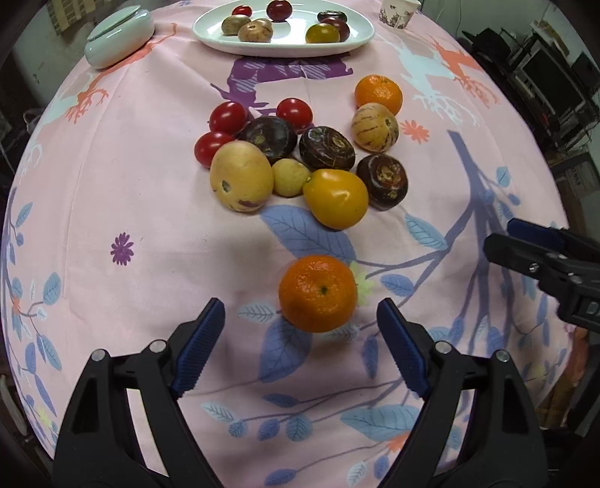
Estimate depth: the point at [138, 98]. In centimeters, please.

About 17.9 cm.

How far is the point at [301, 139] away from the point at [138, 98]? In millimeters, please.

They're about 210 mm apart.

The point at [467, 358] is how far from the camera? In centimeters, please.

It's roughly 6.1 cm from the lens.

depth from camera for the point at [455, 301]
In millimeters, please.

151 mm, roughly.

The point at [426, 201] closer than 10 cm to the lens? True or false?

false

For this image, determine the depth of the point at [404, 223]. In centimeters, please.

I'd say 16.6 cm.

